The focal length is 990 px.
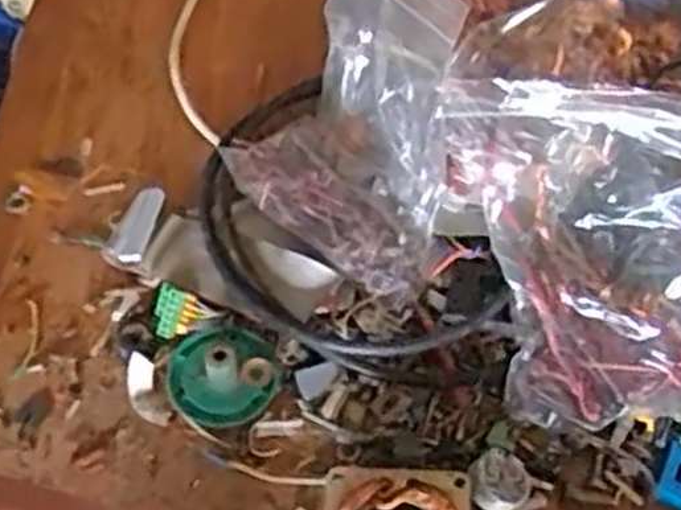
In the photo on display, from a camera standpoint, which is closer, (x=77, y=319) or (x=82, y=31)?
(x=77, y=319)

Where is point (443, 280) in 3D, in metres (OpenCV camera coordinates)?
(0.069, 0.017, 0.661)

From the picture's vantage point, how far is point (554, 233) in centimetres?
63.9

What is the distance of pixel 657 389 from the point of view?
0.581m

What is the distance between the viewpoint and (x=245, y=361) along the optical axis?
24.61 inches

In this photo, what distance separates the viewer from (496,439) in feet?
1.972

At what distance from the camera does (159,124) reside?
2.446ft

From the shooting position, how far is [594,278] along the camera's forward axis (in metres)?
0.607

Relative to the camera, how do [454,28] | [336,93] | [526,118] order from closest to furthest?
[454,28]
[526,118]
[336,93]

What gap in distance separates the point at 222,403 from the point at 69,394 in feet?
0.313

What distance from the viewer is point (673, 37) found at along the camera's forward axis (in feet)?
2.244

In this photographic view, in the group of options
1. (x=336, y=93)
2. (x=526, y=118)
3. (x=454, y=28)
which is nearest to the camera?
(x=454, y=28)

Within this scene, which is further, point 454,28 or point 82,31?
point 82,31

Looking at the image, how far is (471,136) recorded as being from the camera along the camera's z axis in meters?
0.627

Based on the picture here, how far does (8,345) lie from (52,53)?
0.254 meters

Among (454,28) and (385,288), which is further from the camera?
(385,288)

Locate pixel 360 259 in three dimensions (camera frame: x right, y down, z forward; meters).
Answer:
(0.013, 0.003, 0.632)

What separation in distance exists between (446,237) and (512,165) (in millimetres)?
70

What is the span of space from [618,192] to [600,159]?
0.080 feet

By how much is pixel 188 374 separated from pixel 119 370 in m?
0.045

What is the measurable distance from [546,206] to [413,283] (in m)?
0.101

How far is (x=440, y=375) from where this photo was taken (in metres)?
0.632

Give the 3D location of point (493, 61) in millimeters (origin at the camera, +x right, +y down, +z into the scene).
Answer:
(103, -130, 665)
